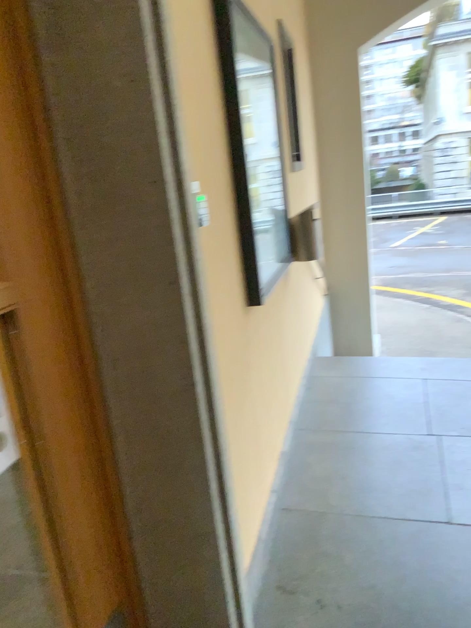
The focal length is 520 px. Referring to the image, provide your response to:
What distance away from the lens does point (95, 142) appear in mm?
1151

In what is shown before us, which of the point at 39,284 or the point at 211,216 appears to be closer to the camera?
the point at 39,284

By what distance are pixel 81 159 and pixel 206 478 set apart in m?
0.84

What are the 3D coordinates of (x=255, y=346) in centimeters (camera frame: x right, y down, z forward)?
(8, 15, 200)

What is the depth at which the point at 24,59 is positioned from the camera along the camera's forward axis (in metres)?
1.07

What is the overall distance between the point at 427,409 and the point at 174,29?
241 cm

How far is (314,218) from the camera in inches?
119

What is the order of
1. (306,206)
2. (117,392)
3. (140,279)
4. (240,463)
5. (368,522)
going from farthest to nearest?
(306,206) → (368,522) → (240,463) → (117,392) → (140,279)

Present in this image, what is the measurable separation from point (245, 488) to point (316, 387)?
1.59 metres

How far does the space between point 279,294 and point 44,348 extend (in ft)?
5.10

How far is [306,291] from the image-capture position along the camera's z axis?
10.8 feet

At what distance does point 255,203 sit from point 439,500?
1405mm

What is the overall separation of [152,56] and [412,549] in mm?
1794

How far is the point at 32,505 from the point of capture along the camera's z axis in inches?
49.3

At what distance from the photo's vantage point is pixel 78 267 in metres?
1.22

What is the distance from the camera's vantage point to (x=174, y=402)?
1.31m

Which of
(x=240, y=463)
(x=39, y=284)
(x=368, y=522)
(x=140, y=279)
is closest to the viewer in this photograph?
(x=39, y=284)

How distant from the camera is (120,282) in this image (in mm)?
1239

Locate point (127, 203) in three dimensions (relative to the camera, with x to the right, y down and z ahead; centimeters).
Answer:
(-24, -24, 119)

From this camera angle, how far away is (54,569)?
1499 millimetres

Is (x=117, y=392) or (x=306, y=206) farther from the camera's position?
(x=306, y=206)

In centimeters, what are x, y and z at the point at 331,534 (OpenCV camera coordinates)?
(37, 87, 199)

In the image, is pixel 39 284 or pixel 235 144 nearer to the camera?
pixel 39 284
